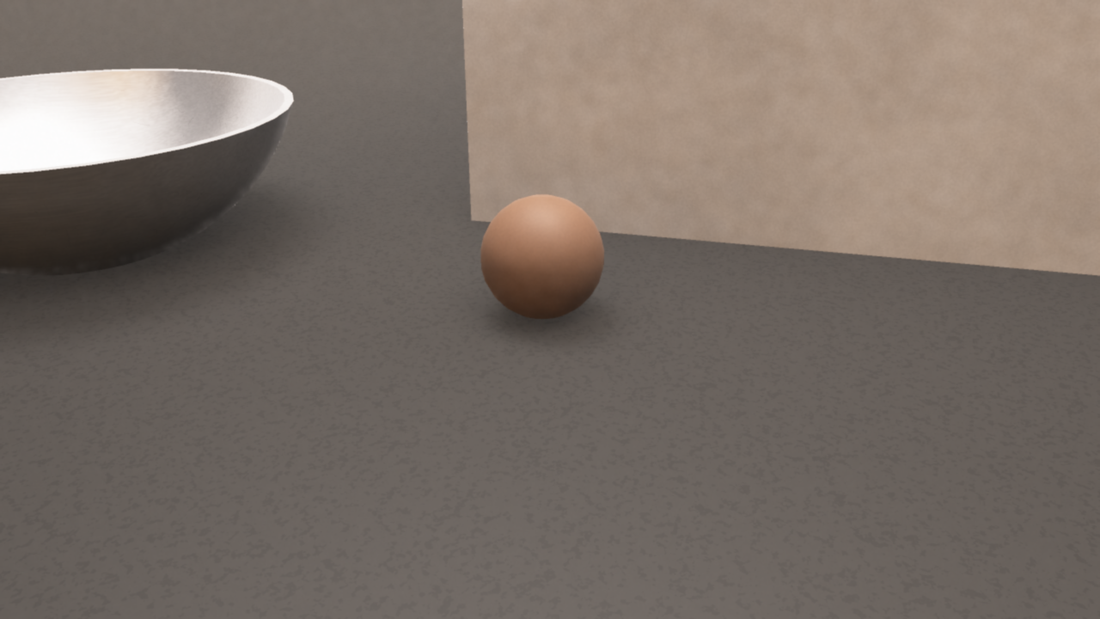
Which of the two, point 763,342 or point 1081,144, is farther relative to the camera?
point 1081,144

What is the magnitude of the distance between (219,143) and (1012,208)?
25.8 centimetres

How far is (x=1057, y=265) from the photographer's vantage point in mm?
301

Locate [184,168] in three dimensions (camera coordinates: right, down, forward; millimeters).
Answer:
(-111, -43, 272)

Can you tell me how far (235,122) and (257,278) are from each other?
0.101 m

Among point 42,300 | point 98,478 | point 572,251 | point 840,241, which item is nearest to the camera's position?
point 98,478

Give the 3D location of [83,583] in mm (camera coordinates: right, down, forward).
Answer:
(-87, 51, 168)

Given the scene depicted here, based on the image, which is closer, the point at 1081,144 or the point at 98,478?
the point at 98,478

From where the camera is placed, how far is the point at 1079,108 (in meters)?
0.280

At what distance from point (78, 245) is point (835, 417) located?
22.6 centimetres

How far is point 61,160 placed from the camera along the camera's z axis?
36.9cm

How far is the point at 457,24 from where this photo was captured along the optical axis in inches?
33.26

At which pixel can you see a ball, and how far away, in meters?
(542, 256), 0.247 meters

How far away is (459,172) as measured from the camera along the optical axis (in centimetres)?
40.8

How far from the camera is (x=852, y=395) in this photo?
229 mm

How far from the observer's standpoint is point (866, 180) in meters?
0.306

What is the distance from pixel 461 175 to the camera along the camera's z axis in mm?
404

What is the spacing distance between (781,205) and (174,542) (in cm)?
22.5
